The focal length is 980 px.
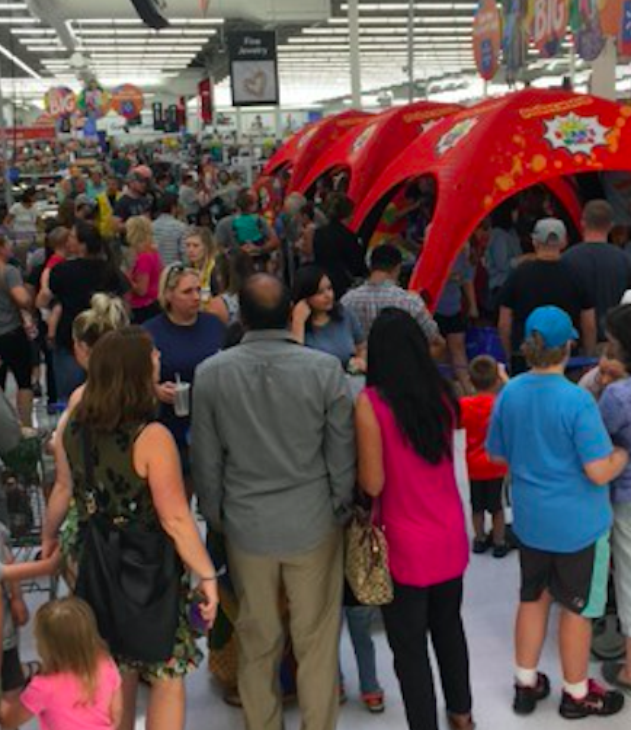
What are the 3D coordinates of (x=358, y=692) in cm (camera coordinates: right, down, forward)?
(15, 113, 337)

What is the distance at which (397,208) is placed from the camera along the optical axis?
9.13m

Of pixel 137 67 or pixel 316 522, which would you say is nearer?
pixel 316 522

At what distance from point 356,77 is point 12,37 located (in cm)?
1387

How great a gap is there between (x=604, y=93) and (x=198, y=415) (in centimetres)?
830

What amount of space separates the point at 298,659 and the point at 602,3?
772 centimetres

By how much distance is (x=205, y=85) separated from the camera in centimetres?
2274

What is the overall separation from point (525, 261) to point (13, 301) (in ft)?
9.54

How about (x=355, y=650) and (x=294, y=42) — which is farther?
(x=294, y=42)

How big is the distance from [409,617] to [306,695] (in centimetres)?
37

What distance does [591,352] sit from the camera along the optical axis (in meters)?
5.21

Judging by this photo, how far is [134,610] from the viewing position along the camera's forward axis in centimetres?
255

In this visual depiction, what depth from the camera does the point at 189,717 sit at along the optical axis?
331 cm

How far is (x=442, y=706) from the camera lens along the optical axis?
327 centimetres

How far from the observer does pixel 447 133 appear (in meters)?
7.24

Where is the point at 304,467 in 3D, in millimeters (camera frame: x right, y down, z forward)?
(-30, 279, 2662)

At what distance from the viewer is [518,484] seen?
9.80 feet

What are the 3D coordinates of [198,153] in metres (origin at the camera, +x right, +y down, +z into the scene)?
(-2.79, -5.05, 23.26)

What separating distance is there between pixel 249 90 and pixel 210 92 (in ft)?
25.2

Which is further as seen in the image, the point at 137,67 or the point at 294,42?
the point at 137,67

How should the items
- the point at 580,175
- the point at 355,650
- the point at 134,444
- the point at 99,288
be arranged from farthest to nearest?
the point at 580,175 > the point at 99,288 > the point at 355,650 > the point at 134,444

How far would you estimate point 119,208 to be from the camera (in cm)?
1083

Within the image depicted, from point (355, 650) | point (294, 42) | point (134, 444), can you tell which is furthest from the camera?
point (294, 42)
